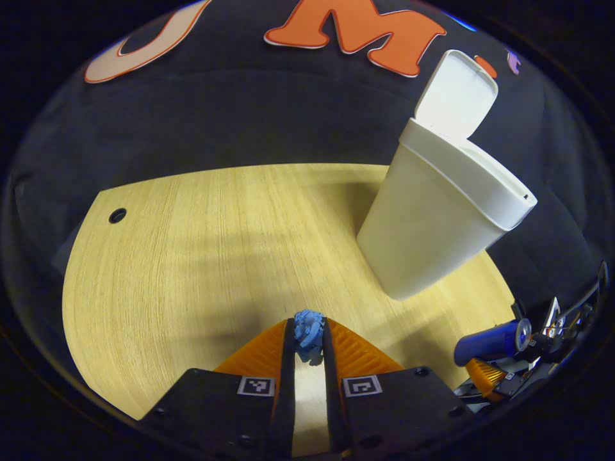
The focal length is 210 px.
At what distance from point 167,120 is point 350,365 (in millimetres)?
481

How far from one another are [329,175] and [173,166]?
398 millimetres

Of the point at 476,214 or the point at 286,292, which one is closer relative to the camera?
the point at 476,214

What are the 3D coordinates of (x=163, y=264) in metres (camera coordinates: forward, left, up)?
(0.280, 0.245, -0.064)

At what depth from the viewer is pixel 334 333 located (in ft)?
0.39

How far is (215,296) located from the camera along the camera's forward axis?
272mm

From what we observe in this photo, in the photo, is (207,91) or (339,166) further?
(339,166)

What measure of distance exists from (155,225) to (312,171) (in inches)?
15.81

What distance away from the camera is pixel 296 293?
0.30 metres

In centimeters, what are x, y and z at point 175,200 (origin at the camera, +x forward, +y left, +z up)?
(37.4, 28.6, 7.7)

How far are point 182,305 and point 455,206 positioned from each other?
397 millimetres

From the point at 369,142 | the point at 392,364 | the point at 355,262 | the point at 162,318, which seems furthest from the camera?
the point at 369,142

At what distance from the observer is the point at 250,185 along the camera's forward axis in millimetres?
448

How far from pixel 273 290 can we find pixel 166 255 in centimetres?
20.0

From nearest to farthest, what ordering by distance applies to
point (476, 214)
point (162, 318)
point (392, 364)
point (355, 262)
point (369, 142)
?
point (392, 364) < point (476, 214) < point (162, 318) < point (355, 262) < point (369, 142)

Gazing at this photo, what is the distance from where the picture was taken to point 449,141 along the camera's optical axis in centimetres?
17.6

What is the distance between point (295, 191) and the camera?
0.47 m

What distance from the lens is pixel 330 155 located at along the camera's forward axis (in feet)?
1.68

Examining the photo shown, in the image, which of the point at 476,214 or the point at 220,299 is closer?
the point at 476,214

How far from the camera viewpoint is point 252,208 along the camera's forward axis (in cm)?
40.6

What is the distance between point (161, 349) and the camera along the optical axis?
18.9cm

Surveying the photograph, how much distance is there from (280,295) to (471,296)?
1.505ft

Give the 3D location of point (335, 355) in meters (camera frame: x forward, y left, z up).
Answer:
(0.092, -0.015, -0.077)
